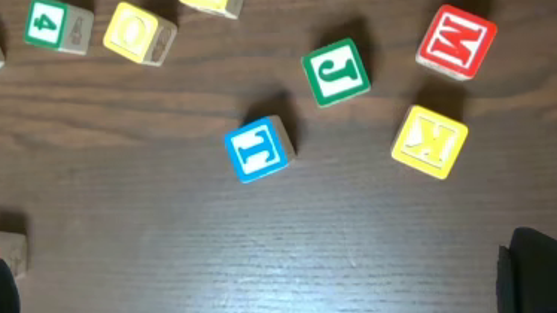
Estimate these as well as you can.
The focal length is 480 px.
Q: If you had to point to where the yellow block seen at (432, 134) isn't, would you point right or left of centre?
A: left
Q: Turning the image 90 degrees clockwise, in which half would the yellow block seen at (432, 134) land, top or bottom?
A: bottom
